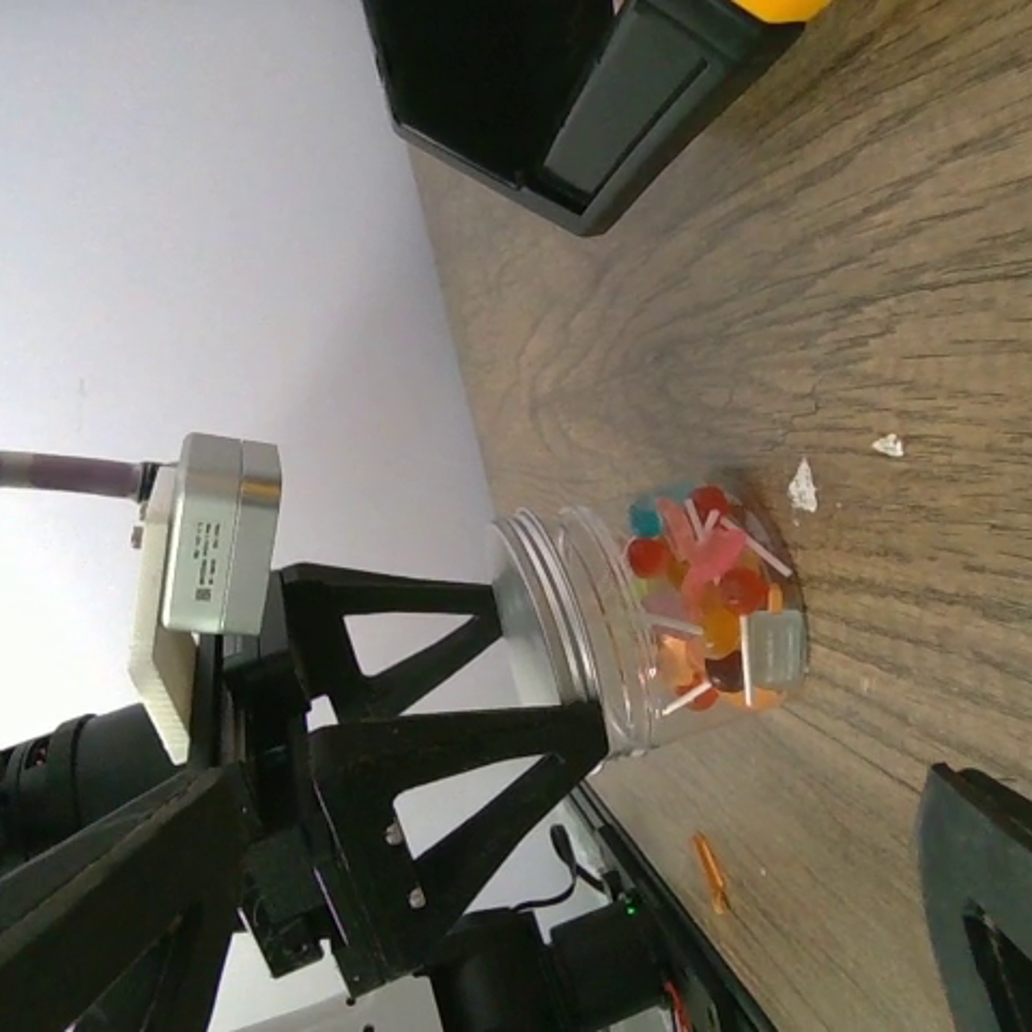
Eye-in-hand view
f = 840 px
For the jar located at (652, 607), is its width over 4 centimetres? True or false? true
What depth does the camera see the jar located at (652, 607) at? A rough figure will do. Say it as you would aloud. twenty-five centimetres
